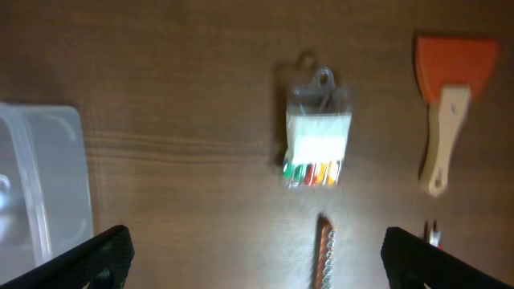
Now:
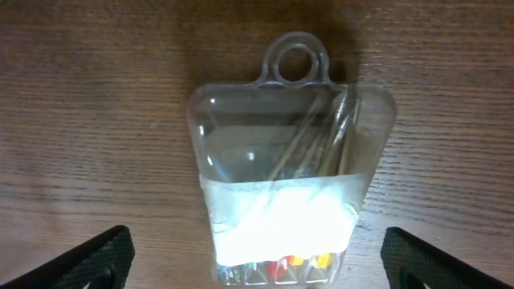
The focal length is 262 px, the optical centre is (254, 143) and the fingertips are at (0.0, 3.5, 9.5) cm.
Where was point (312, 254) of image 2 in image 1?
[329, 161]
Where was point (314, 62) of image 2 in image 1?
[330, 76]
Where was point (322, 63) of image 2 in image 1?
[332, 79]
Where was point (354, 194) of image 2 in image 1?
[345, 125]
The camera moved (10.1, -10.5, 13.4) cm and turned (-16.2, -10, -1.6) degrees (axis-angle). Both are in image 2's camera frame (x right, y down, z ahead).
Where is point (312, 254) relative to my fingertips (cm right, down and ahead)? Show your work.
Match in image 1: (329, 161)
Lens distortion: small
With the camera's turn undone = (329, 161) rotated by (16.2, 10, 1.6) degrees = (385, 87)
Disparity in y = 87 - 254 = -167 px
Pixels from centre = 87 - 143 = -56 px
Depth = (focal length * move down - pixels from centre * move ahead) / disparity = (262 * (-10.5) - (-56) * 13.4) / (-167) = (-2751 - (-750.4)) / (-167) = -2000.6 / (-167) = 12.0 cm
Right of the camera = (x - centre x) * depth / focal length = (312 - 254) * 12.0 / 262 = 2.7 cm
Down from the camera = (y - centre y) * depth / focal length = (254 - 143) * 12.0 / 262 = 5.1 cm
From the fingertips = (right, down, depth) - fingertips = (2.7, 5.1, 12.0) - (0.0, 3.5, 9.5) = (2.7, 1.6, 2.5) cm
Between the fingers? no
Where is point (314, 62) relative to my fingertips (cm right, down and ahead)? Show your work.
Match in image 1: (330, 76)
Lens distortion: small
With the camera's turn undone = (330, 76) rotated by (16.2, 10, 1.6) degrees = (401, -18)
Disparity in x = 401 - 314 = 87 px
Pixels from centre = 401 - 254 = 147 px
Depth = (focal length * move right - pixels from centre * move ahead) / disparity = (262 * 10.1 - 147 * 13.4) / 87 = (2646.2 - 1969.8) / 87 = 676.4 / 87 = 7.8 cm
Right of the camera = (x - centre x) * depth / focal length = (314 - 254) * 7.8 / 262 = 1.8 cm
Down from the camera = (y - centre y) * depth / focal length = (62 - 143) * 7.8 / 262 = -2.4 cm
From the fingertips = (right, down, depth) - fingertips = (1.8, -2.4, 7.8) - (0.0, 3.5, 9.5) = (1.8, -5.9, -1.7) cm
Between the fingers? no
